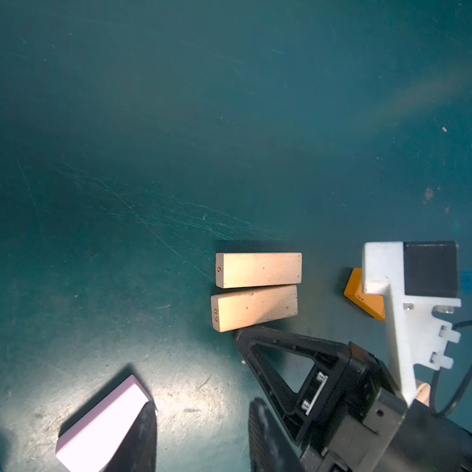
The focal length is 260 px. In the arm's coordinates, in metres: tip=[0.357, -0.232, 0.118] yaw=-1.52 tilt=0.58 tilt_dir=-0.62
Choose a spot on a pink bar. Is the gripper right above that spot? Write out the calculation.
Pink bar: pixel (88, 445)
Going straight down, the gripper lands at: (146, 326)
Error right in the picture: about -0.039 m
Error up in the picture: about -0.063 m
Picture right, in the arm's axes = (cos(yaw), sin(yaw)) = (cos(-1.52), sin(-1.52)) = (0.051, -0.999)
Picture up, in the arm's axes = (-sin(yaw), cos(yaw)) = (0.999, 0.051)
Move = error right * picture right + error up * picture up = -0.039 * (0.051, -0.999) + (-0.063) * (0.999, 0.051) = (-0.065, 0.036) m
New position = tip + move = (0.357, -0.232) + (-0.065, 0.036) = (0.292, -0.196) m
Length of the move = sqrt((-0.065)^2 + 0.036^2) = 0.074 m
Lined up (within 0.02 m)? 0.074 >= 0.02, so no
